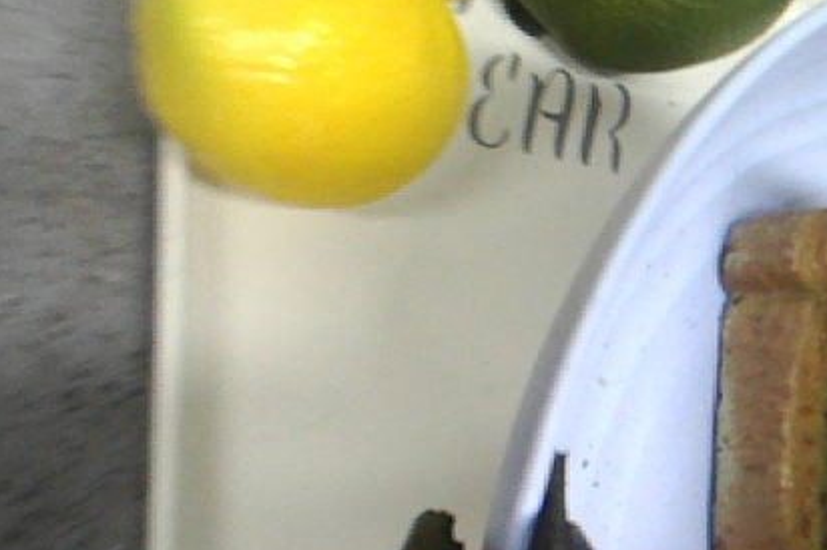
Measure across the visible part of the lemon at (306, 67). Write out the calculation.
Physical size ≈ 6.7 cm
Endpoints: (137, 67), (466, 67)
Apparent size = 466 − 137 = 329 px
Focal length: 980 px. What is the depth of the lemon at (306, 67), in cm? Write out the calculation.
Distance from the camera = focal length × physical size / apparent size = 980 × 6.7 / 329 = 20.0 cm
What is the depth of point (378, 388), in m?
0.241
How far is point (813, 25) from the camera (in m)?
0.153
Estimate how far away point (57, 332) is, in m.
0.201
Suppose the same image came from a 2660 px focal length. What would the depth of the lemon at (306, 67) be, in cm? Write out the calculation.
Distance from the camera = focal length × physical size / apparent size = 2660 × 6.7 / 329 = 54.2 cm
